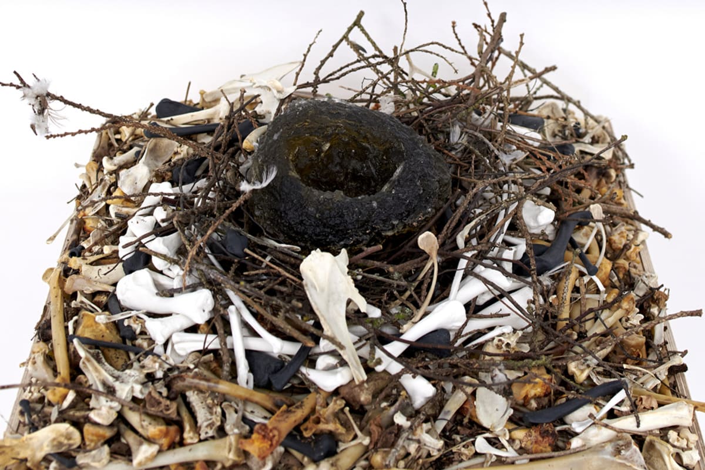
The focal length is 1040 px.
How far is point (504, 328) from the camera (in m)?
0.70
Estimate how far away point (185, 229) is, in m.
0.72
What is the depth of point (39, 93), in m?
0.69
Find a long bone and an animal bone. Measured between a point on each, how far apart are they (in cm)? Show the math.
Long bone: pixel (151, 302), depth ≈ 69.7 cm
Animal bone: pixel (334, 300), depth ≈ 64.7 cm
Offset across the image ≈ 12.3 cm
Depth offset = 69.7 - 64.7 = 5.0 cm
Total distance = √(offset across the image² + depth offset²) = √(12.3² + 5.0²) = 13.3 cm
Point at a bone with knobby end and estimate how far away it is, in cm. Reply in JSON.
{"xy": [57, 336], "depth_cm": 70.1}
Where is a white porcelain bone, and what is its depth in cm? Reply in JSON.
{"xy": [247, 342], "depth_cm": 68.6}
